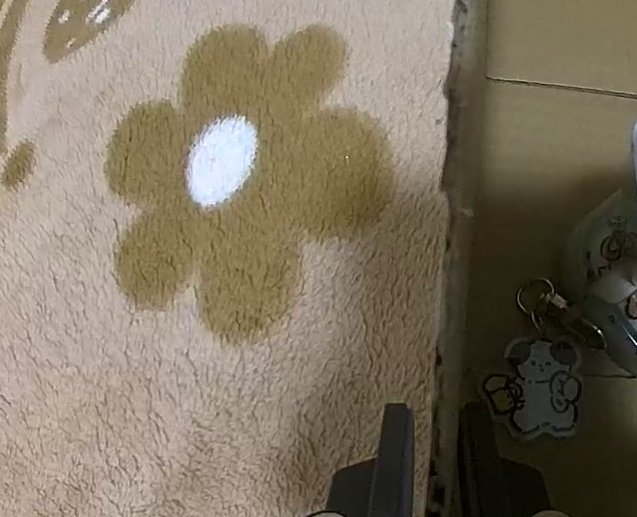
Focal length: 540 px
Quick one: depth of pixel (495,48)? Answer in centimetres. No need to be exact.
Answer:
18 centimetres
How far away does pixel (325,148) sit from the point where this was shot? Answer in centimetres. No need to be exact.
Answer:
19 centimetres
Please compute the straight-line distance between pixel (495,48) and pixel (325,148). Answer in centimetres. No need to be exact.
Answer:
7 centimetres
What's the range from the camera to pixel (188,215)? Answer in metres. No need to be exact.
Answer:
0.20 metres
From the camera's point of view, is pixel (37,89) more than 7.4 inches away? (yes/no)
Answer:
yes
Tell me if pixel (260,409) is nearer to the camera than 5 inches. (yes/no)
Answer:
no
